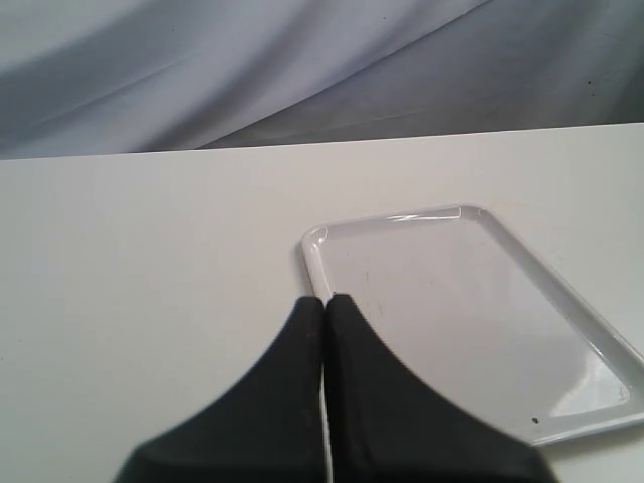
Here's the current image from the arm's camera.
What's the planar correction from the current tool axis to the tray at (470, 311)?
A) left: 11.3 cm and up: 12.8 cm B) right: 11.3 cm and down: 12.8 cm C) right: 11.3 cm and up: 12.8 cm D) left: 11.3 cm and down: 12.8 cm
B
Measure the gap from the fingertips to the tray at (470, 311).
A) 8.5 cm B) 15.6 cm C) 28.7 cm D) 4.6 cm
C
